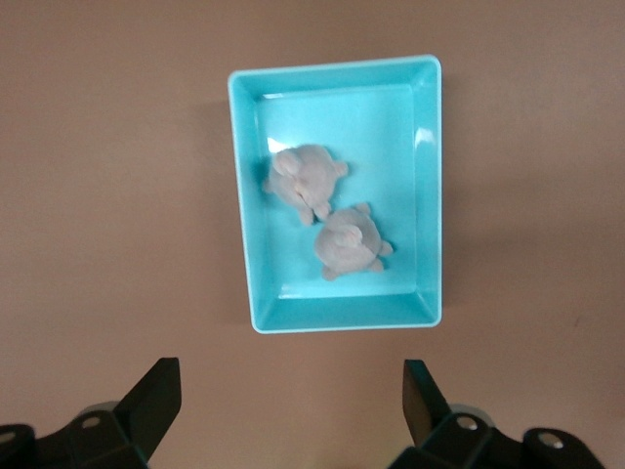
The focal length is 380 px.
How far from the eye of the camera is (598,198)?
53.7cm

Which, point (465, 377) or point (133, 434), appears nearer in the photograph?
point (133, 434)

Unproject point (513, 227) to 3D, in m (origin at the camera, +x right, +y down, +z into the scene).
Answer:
(0.289, -0.017, 0.550)

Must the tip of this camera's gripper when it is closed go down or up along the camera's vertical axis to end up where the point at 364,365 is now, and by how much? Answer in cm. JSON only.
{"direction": "down", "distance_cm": 14.0}

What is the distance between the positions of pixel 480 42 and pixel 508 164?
0.17 m

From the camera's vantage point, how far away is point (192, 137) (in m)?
0.55

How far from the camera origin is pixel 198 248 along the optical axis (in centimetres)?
57.7

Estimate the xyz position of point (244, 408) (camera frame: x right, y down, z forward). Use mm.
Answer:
(-118, 283, 627)

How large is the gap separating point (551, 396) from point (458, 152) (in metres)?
0.42

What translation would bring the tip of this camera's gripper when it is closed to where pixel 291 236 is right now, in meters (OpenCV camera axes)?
(-0.026, -0.065, 0.404)

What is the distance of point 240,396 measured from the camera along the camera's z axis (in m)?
0.62

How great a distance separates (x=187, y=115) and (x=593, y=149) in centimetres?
57.6

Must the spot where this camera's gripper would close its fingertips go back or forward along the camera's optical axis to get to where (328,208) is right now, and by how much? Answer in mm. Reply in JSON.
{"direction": "forward", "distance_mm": 358}

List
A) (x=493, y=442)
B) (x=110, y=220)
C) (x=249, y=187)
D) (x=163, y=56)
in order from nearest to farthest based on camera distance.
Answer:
(x=493, y=442) → (x=249, y=187) → (x=163, y=56) → (x=110, y=220)

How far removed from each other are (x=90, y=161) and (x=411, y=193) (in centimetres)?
47.7

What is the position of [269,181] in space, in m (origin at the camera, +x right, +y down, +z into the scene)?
(-0.065, -0.080, 0.527)

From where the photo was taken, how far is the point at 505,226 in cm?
55.1

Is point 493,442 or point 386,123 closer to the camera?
point 493,442

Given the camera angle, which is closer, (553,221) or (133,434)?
(133,434)

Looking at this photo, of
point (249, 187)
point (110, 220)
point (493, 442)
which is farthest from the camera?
point (110, 220)

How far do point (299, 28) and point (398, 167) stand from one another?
0.768ft

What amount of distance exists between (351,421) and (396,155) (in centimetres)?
43.2

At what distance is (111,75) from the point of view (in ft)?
1.75

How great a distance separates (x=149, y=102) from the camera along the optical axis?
53.9 centimetres

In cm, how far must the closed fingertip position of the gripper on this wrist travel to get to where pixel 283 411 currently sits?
51.4

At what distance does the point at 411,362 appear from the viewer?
14.7 centimetres

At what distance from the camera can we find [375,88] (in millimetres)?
523
